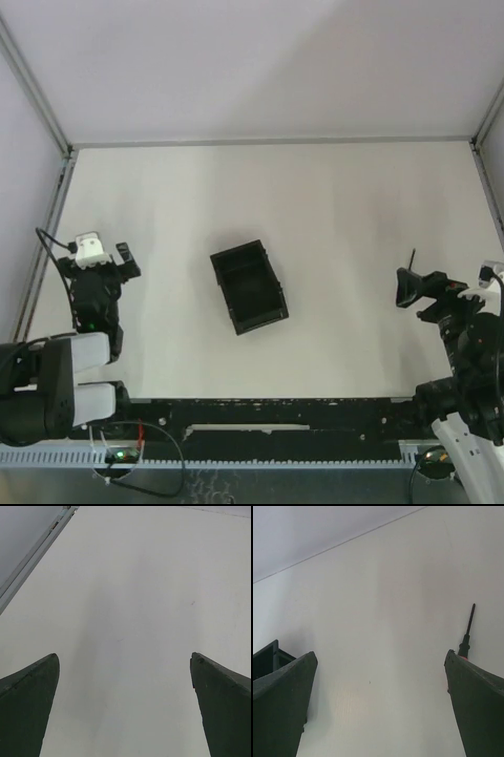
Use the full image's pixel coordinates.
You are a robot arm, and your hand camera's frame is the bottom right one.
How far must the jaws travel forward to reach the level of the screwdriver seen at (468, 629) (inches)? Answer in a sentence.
For the fingertips to be even with the screwdriver seen at (468, 629), the arm must advance 5.5 in.

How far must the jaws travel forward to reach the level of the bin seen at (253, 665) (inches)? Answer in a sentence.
For the fingertips to be even with the bin seen at (253, 665), the arm must advance 6.1 in.

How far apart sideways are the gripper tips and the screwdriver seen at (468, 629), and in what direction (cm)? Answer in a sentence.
The left-right offset of the screwdriver seen at (468, 629) with respect to the end effector is 13.3 cm right.

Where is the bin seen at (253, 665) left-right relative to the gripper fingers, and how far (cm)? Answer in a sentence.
Compared with the fingertips, the bin seen at (253, 665) sits off to the side by 26.6 cm left.

